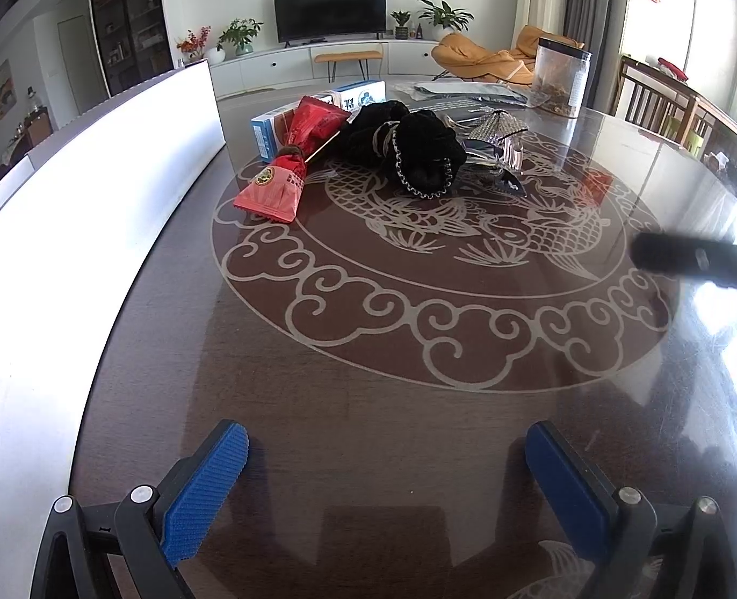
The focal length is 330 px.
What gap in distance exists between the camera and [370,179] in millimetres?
225

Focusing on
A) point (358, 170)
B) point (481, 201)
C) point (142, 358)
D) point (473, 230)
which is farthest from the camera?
point (358, 170)

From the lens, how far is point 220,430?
95 mm

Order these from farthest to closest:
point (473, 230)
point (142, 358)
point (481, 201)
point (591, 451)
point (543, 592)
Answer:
point (481, 201) > point (473, 230) > point (142, 358) > point (591, 451) > point (543, 592)

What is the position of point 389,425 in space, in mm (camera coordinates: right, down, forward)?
(7, 45, 113)

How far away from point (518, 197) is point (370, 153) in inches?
4.20

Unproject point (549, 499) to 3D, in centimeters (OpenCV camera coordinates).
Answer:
(5.5, 6.0, 7.7)

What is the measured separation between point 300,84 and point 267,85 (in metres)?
0.27

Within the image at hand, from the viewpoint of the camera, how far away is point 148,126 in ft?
0.55

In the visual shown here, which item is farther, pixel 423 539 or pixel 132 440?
pixel 132 440

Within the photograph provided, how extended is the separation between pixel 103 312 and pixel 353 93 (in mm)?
267

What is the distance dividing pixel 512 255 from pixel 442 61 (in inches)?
78.90

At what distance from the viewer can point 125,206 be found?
159 mm

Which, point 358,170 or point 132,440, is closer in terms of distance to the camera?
point 132,440

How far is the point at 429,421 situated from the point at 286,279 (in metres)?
0.10

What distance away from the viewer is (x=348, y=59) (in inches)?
78.46

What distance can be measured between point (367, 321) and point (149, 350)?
111mm

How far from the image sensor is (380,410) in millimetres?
117

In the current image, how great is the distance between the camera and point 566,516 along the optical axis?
63mm

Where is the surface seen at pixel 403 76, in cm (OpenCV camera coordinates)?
(25.0, -180.1, 220.4)

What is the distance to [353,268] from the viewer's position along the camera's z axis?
166 millimetres

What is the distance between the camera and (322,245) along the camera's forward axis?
17.8 cm

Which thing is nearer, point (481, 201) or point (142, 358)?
point (142, 358)
